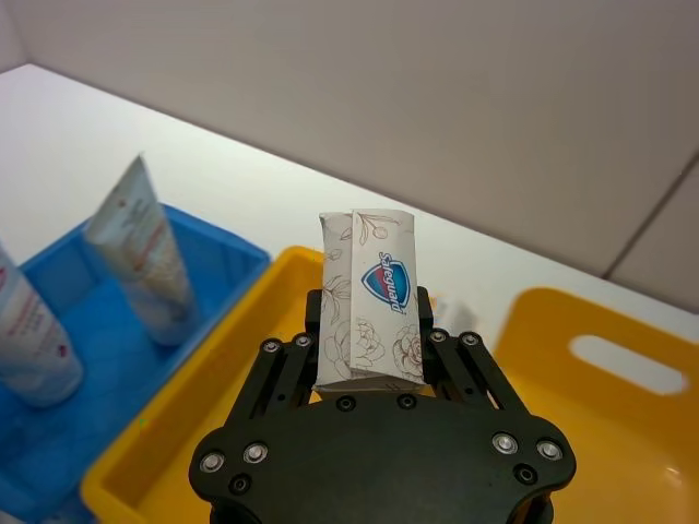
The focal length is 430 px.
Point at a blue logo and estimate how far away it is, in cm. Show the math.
Position in the image: (387, 281)
Opposite edges: (371, 267), (409, 294)
Apparent size = √((409 - 371)² + (294 - 267)²) = 47 px
True size ≈ 1.6 cm
Distance from the camera = focal length · true size / apparent size = 430 · 1.6 / 47 = 14.6 cm
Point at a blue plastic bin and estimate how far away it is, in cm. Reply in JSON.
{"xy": [49, 447], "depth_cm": 32.2}
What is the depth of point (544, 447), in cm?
10.8
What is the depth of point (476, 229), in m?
0.525
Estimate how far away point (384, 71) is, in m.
0.445
